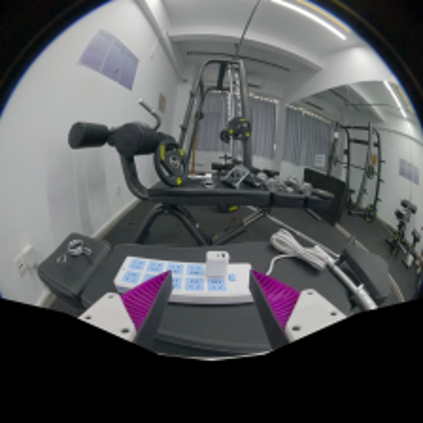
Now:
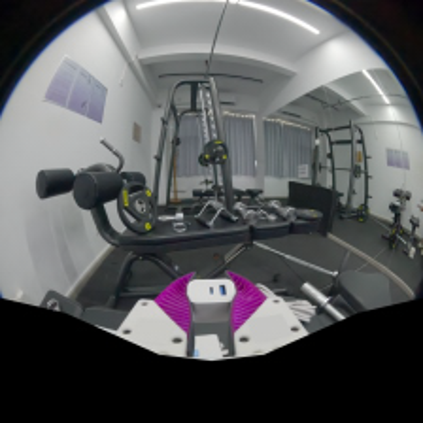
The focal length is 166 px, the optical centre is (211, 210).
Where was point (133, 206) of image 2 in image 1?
[168, 161]
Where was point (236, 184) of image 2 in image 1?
[255, 163]
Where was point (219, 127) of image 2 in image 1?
[245, 106]
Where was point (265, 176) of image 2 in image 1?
[282, 160]
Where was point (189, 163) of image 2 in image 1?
[210, 138]
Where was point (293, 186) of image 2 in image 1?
[308, 173]
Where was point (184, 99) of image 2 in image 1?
[210, 77]
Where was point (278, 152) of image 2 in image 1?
[298, 139]
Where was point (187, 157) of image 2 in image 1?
[208, 132]
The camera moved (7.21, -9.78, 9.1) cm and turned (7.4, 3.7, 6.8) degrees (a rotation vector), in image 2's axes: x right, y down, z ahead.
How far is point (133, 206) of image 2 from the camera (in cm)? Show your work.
Match in image 1: (168, 161)
Lens distortion: too large to triangulate
Depth by eye: about 70.5 cm
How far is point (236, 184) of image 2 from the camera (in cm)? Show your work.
Match in image 1: (255, 163)
Lens distortion: small
Without the rotation = (255, 163) rotated by (-7.4, -3.7, -6.8) degrees = (238, 182)
Shift in x = 238 - 236 = 2 px, too small to triangulate
Depth by eye: about 459.8 cm
